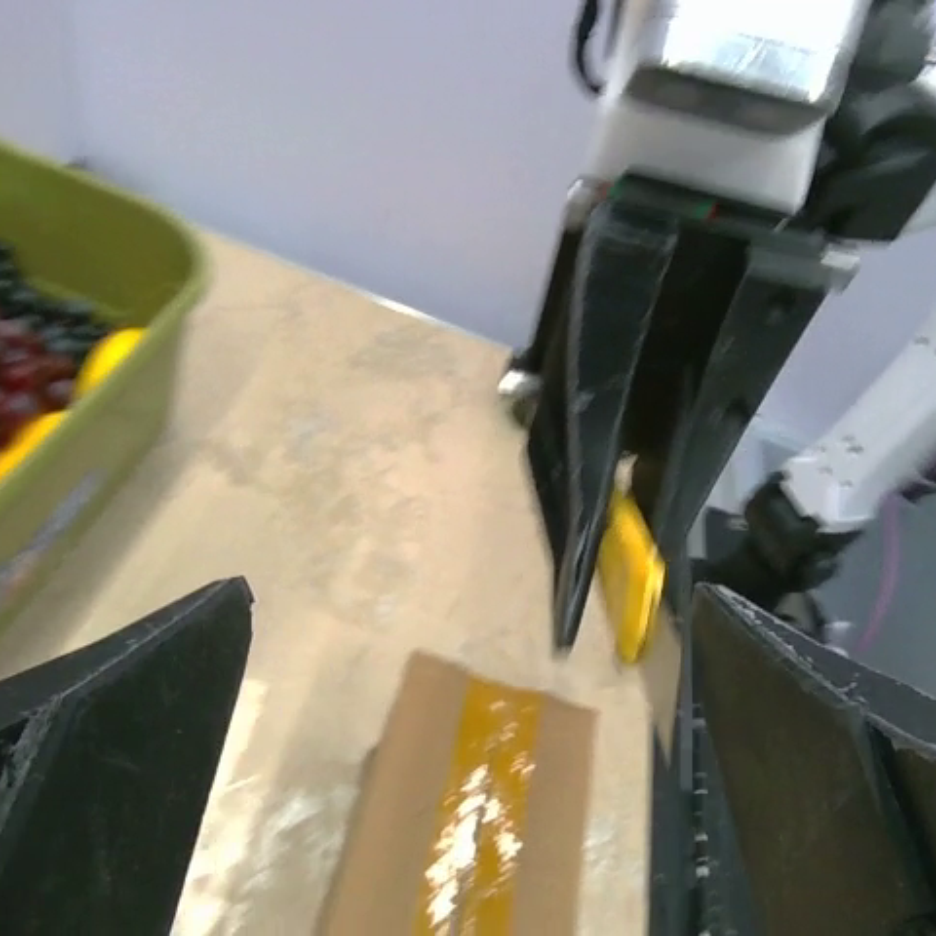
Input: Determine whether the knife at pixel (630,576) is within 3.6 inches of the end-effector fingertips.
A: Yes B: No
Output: A: Yes
